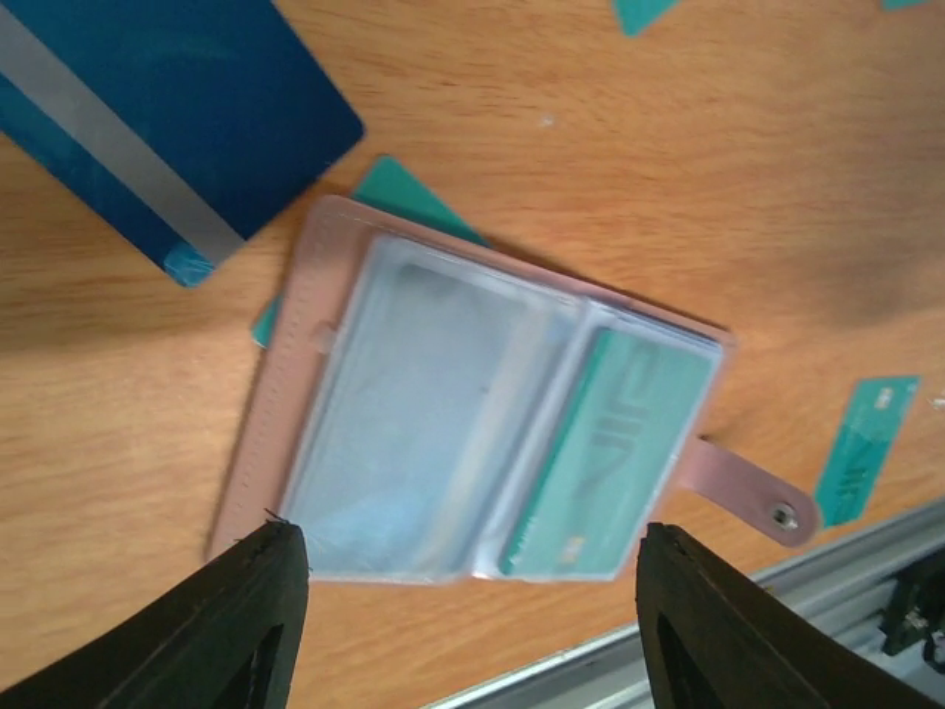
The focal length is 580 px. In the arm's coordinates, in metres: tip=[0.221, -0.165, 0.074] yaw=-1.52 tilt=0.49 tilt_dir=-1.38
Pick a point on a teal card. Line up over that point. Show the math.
Teal card: pixel (877, 406)
Spot straight below the gripper: (363, 407)
Error right in the picture ≈ 0.253 m
Error up in the picture ≈ -0.062 m
Picture right, in the arm's axes = (cos(yaw), sin(yaw)) = (cos(-1.52), sin(-1.52)) = (0.051, -0.999)
Picture up, in the arm's axes = (-sin(yaw), cos(yaw)) = (0.999, 0.051)
Move = error right * picture right + error up * picture up = 0.253 * (0.051, -0.999) + (-0.062) * (0.999, 0.051) = (-0.049, -0.256) m
New position = tip + move = (0.221, -0.165) + (-0.049, -0.256) = (0.172, -0.421) m
Length of the move = sqrt((-0.049)^2 + (-0.256)^2) = 0.261 m
Lined up before the move (within 0.02 m)? 0.261 >= 0.02, so no
